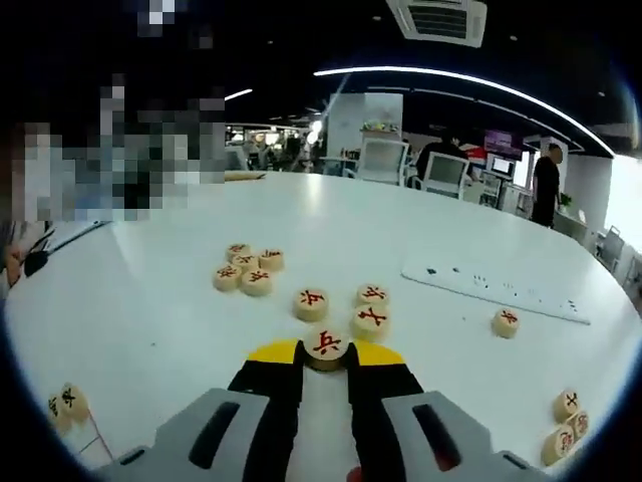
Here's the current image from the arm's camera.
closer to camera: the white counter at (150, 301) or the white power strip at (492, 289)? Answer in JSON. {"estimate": "white counter"}
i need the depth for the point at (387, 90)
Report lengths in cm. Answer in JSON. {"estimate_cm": 389.0}
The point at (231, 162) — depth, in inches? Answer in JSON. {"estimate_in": 46.5}
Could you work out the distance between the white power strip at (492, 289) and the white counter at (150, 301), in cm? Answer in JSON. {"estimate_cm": 34.0}
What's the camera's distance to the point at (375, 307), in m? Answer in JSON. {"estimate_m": 0.143}
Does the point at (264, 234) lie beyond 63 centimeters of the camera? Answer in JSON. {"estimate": false}
